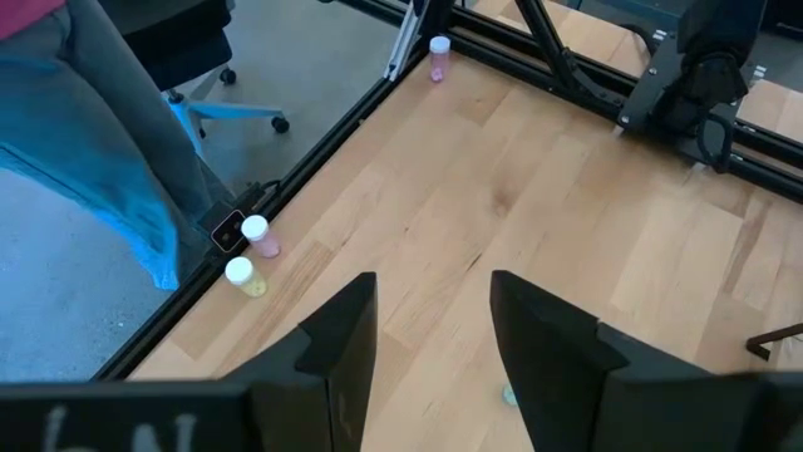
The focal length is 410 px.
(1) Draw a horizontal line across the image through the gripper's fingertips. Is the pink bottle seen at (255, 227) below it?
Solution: No.
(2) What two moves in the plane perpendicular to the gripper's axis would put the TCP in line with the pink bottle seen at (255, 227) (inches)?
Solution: Go 6.5 inches left and 4.0 inches down.
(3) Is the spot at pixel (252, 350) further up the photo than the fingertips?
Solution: No.
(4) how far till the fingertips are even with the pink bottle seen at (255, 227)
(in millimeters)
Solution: Approx. 301 millimeters.
